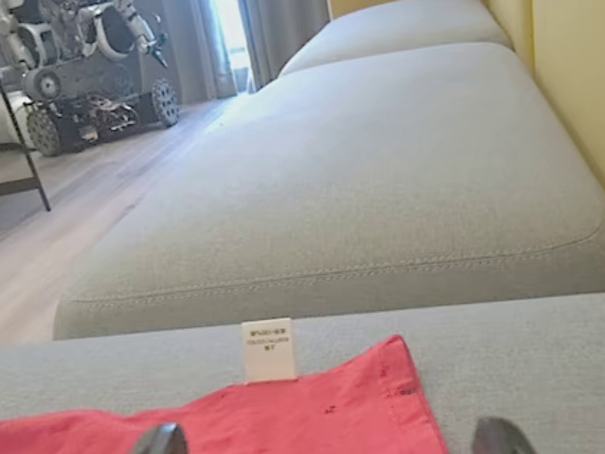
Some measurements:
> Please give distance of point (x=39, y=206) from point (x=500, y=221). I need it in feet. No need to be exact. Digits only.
7
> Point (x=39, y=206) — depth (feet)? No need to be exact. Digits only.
8
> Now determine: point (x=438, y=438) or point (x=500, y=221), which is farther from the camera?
point (x=500, y=221)
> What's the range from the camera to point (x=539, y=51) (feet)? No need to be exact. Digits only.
4
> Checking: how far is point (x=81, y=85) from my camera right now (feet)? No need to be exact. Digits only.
11
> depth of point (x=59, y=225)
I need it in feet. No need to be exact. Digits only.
7
